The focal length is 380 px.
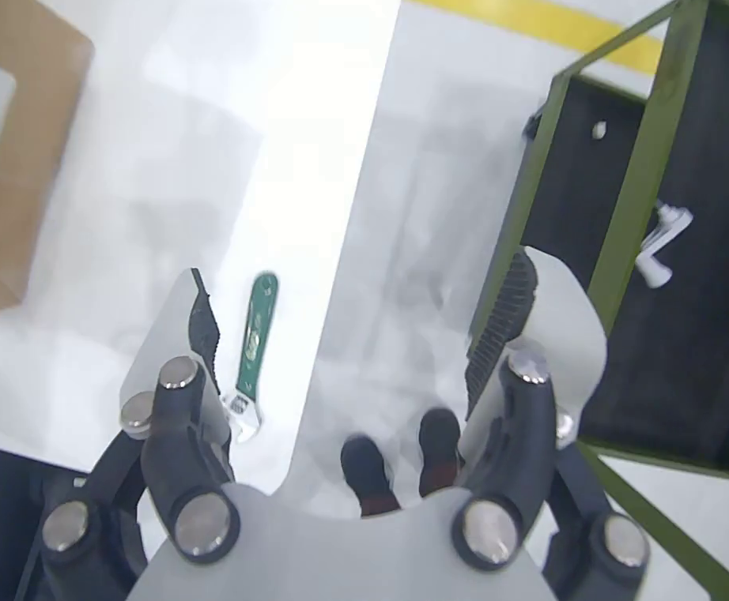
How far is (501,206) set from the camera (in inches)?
36.96

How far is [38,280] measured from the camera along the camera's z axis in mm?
312

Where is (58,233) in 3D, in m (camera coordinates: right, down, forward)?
(-0.263, -0.056, 0.304)

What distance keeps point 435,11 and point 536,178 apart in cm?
46.8

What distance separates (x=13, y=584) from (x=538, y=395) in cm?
109.6

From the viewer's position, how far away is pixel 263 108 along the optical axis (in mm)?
294

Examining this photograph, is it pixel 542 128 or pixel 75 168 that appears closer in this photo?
pixel 75 168

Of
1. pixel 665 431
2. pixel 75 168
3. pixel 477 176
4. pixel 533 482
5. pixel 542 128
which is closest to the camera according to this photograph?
pixel 533 482

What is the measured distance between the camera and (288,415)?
0.35 meters

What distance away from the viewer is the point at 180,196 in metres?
0.30

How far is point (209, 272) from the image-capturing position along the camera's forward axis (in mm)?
319

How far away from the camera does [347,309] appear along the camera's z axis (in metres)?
0.96

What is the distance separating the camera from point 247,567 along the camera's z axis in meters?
0.06

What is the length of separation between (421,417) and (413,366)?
14.4cm

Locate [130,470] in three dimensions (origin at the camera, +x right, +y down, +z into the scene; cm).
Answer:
(-5.0, 3.6, 7.9)

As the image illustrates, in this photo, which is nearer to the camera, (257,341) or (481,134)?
(257,341)

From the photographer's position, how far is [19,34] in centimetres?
21.2

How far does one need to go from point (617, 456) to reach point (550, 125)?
633 millimetres

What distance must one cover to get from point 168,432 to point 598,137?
995 millimetres

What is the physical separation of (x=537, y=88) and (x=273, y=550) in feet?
3.56

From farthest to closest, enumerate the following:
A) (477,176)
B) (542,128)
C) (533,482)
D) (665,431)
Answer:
(477,176)
(542,128)
(665,431)
(533,482)

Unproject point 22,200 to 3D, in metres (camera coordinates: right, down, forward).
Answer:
(-0.268, -0.076, 0.272)

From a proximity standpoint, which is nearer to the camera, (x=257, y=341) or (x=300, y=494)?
(x=257, y=341)
